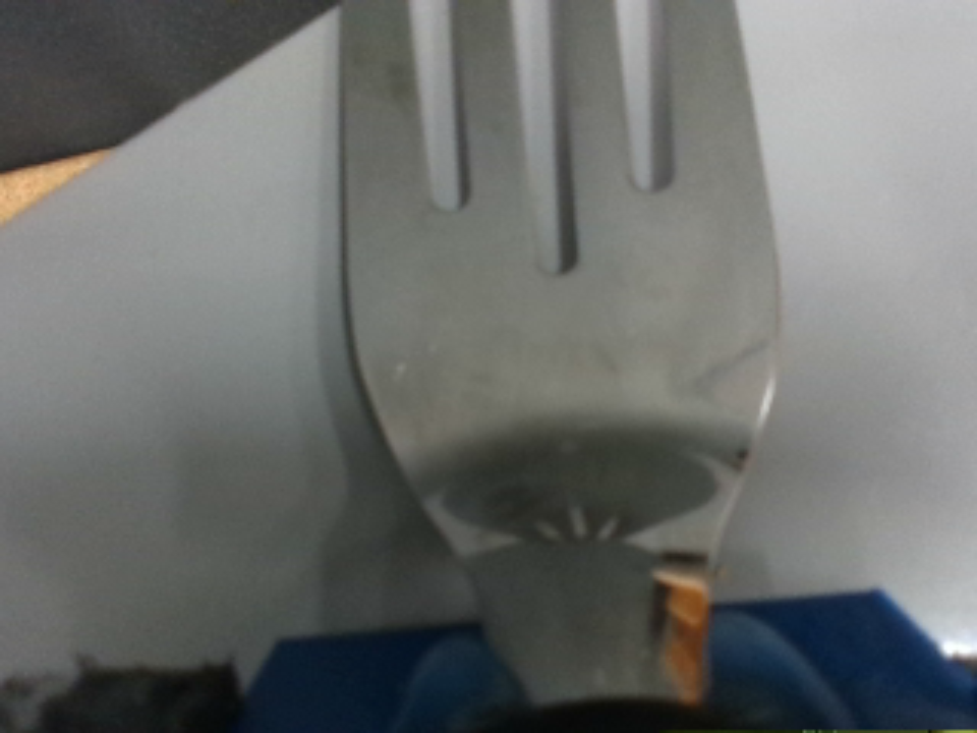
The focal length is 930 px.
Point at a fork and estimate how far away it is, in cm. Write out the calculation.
Position in the image: (560, 255)
Endpoints: (356, 354), (774, 347)
Size in pixels = √((774 − 356)² + (354 − 347)²) = 418 px
True size ≈ 4.0 cm
Depth = focal length × true size / size in pixels = 930 × 4.0 / 418 = 8.9 cm
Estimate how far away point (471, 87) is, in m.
0.10
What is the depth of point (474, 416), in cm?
8.6
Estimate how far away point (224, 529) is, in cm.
9.1
